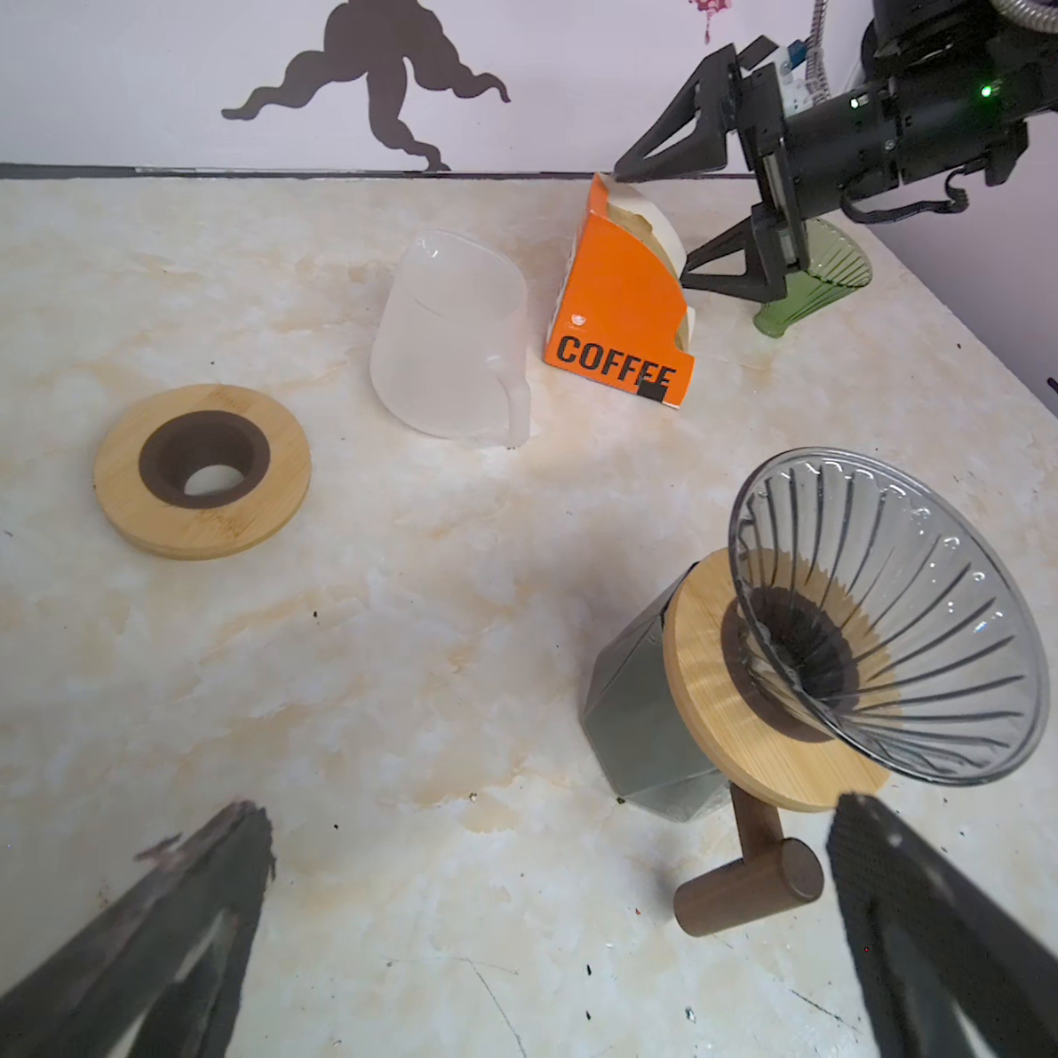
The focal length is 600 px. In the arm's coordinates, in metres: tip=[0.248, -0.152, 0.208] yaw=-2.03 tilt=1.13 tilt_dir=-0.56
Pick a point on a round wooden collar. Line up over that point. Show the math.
Round wooden collar: at (195, 426)
Spot straight below the gripper: (433, 936)
Error right in the image ≈ -0.152 m
Error up in the image ≈ 0.209 m
Image right, in the arm's axes = (cos(yaw), sin(yaw)) = (cos(-2.03), sin(-2.03)) = (-0.443, -0.896)
Image up, in the arm's axes = (-sin(yaw), cos(yaw)) = (0.896, -0.443)
Move = error right * image right + error up * image up = -0.152 * (-0.443, -0.896) + 0.209 * (0.896, -0.443) = (0.255, 0.044) m
New position = tip + move = (0.248, -0.152) + (0.255, 0.044) = (0.503, -0.108) m
Length of the move = sqrt(0.255^2 + 0.044^2) = 0.259 m
Lined up already (within 0.02 m)? 0.259 >= 0.02, so no
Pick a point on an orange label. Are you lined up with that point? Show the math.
Orange label: at (616, 338)
Spot straight below the gripper: (433, 936)
Error right in the image ≈ 0.090 m
Error up in the image ≈ 0.329 m
Image right, in the arm's axes = (cos(yaw), sin(yaw)) = (cos(-2.03), sin(-2.03)) = (-0.443, -0.896)
Image up, in the arm's axes = (-sin(yaw), cos(yaw)) = (0.896, -0.443)
Move = error right * image right + error up * image up = 0.090 * (-0.443, -0.896) + 0.329 * (0.896, -0.443) = (0.255, -0.226) m
New position = tip + move = (0.248, -0.152) + (0.255, -0.226) = (0.503, -0.378) m
Length of the move = sqrt(0.255^2 + (-0.226)^2) = 0.341 m
Lined up (within 0.02 m)? 0.341 >= 0.02, so no
